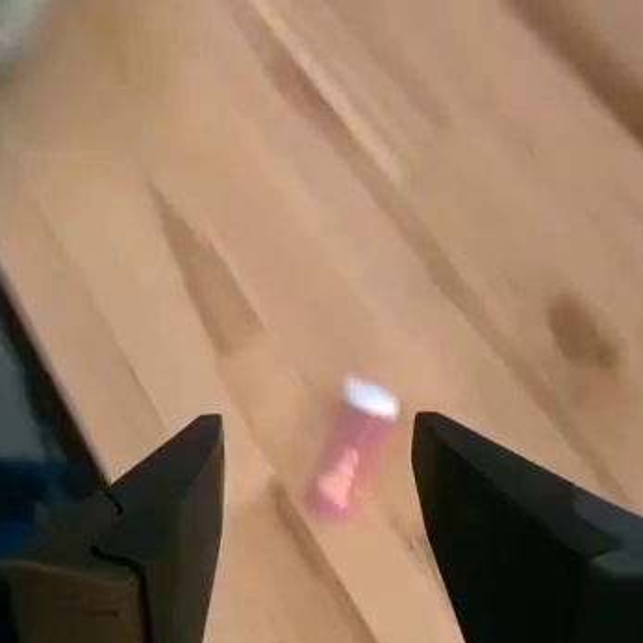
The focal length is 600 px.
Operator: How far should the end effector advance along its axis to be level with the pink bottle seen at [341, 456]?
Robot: 15.8 cm
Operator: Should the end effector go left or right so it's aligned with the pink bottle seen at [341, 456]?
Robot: right
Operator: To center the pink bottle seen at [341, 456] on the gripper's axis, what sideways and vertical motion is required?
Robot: right by 2.4 cm and down by 10.4 cm
